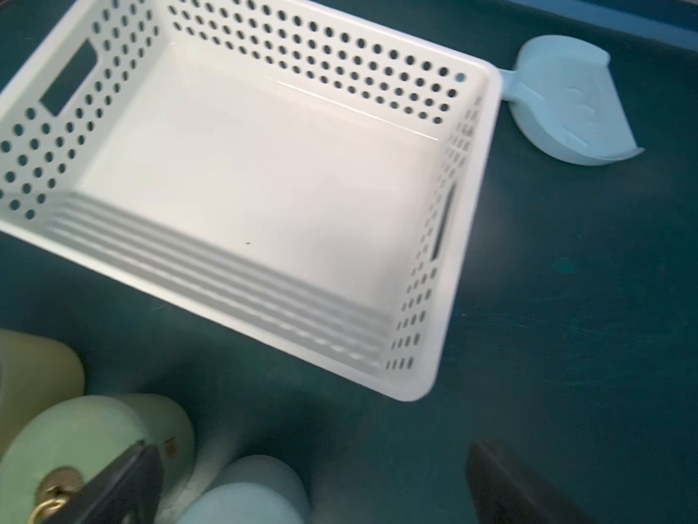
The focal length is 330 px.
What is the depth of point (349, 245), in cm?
31.2
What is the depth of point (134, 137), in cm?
32.8
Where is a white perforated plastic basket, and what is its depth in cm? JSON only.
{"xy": [254, 163], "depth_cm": 32.8}
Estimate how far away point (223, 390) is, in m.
0.27
